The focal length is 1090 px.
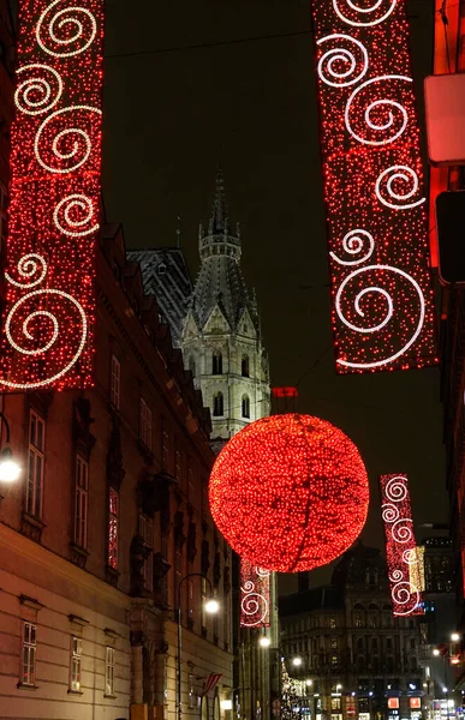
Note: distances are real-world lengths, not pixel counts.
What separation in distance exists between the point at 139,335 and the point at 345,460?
13.2 metres

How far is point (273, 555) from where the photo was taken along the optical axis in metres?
22.9

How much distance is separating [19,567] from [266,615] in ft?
114

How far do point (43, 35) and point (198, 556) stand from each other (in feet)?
107

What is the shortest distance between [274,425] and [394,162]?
929 centimetres

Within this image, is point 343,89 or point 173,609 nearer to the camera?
point 343,89

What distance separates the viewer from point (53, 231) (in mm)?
17203

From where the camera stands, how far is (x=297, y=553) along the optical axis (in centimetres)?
2275

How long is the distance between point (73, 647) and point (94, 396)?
21.7ft

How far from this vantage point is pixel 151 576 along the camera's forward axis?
36.2m

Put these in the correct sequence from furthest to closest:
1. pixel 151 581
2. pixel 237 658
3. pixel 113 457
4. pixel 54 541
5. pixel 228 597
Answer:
pixel 237 658, pixel 228 597, pixel 151 581, pixel 113 457, pixel 54 541

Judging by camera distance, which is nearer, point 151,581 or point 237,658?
point 151,581

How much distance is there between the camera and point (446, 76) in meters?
9.94

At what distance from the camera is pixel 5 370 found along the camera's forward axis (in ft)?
52.3

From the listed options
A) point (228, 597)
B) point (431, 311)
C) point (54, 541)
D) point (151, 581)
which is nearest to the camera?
point (431, 311)

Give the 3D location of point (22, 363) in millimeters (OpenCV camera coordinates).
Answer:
(-3092, 44, 15977)

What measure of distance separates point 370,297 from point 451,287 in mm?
6392

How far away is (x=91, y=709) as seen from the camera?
88.1ft

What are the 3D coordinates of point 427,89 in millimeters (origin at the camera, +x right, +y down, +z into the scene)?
(1766, -2458, 9859)

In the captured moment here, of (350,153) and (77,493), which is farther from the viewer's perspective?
(77,493)

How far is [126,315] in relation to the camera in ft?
108

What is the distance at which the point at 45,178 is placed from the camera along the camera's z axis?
1747 centimetres

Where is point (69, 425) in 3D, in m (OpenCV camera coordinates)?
(-3.92, 1.57, 26.09)
